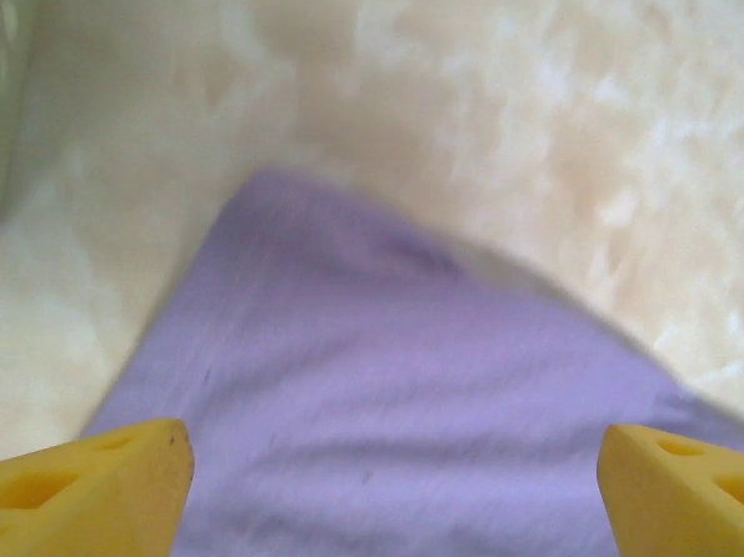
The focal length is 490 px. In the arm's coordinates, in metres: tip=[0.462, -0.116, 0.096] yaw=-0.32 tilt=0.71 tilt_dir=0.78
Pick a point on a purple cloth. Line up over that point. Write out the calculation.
Purple cloth: pixel (384, 406)
Where the gripper would land: (309, 402)
Gap right in the picture ≈ 0.027 m
Gap up in the picture ≈ -0.002 m
Picture right, in the arm's axes = (cos(yaw), sin(yaw)) = (cos(-0.32), sin(-0.32)) = (0.949, -0.315)
Picture up, in the arm's axes = (-sin(yaw), cos(yaw)) = (0.315, 0.949)
Move = gap right × picture right + gap up × picture up = 0.027 × (0.949, -0.315) + (-0.002) × (0.315, 0.949) = (0.025, -0.010) m
New position = tip + move = (0.462, -0.116) + (0.025, -0.010) = (0.487, -0.126) m
Distance to move = √(0.025² + (-0.010)²) = 0.027 m
Lined up before moving (within 0.02 m)? 0.027 ≥ 0.02, so no
